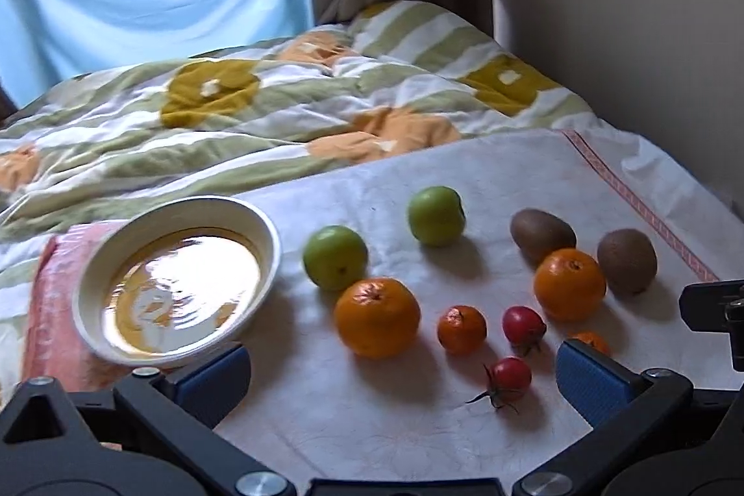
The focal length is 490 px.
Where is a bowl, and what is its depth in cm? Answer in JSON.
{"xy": [175, 282], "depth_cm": 40.4}
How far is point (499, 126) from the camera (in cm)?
93.3
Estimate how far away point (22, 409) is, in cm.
6.9
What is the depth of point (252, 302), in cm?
36.6
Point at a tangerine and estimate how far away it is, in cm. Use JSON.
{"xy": [377, 311], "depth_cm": 33.0}
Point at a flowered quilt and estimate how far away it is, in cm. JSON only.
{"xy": [113, 144], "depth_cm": 92.2}
